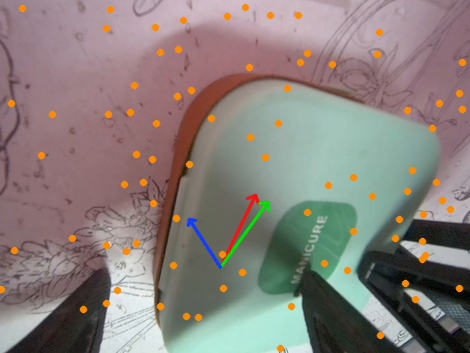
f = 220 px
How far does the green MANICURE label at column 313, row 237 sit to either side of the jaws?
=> right: 1.6 inches
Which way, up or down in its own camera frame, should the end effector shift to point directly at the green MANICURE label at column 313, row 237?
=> up
